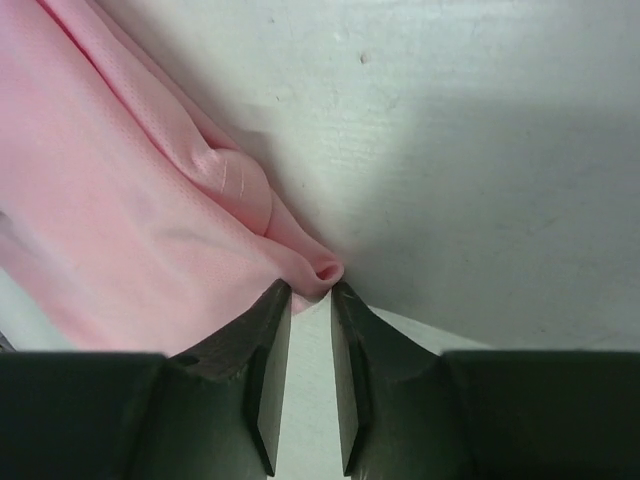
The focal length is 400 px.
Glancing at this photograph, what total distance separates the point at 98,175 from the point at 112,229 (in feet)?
0.092

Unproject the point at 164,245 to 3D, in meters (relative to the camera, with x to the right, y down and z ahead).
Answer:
(-0.063, 0.003, 0.160)

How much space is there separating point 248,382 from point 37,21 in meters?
0.138

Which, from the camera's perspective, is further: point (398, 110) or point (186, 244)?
point (186, 244)

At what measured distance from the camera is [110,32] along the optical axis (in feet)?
0.413

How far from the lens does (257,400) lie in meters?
0.082

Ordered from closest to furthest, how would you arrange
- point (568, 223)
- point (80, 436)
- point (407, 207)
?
point (80, 436)
point (568, 223)
point (407, 207)

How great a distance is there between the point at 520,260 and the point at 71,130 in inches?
6.67

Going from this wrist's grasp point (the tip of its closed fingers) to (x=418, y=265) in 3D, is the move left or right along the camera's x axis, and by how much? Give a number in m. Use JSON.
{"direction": "right", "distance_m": 0.035}

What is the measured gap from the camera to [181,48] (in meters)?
0.125

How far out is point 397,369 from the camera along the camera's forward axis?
0.217 feet

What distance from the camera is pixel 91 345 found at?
0.266 meters

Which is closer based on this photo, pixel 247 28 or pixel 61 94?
pixel 247 28

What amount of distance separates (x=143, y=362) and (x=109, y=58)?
123 millimetres

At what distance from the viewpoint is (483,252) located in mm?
112

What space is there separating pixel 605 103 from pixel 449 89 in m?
0.032

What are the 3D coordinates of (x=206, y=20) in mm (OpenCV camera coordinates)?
(-33, -64, 115)

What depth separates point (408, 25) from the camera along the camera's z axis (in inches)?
3.52

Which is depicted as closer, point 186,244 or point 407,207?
point 407,207

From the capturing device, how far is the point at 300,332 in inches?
7.14

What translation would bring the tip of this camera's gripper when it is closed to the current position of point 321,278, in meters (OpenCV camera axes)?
(0.004, -0.004, -0.007)

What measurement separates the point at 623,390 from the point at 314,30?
9.9 cm

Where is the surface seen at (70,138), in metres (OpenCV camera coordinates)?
(-0.102, -0.041, 0.160)

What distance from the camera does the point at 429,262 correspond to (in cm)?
12.4

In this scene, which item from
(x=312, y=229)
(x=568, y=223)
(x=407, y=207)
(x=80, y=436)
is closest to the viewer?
(x=80, y=436)

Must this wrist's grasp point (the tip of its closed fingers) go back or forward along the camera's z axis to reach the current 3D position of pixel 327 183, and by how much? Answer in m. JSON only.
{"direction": "back", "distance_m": 0.023}

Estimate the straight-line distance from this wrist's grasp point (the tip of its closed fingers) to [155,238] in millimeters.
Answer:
67
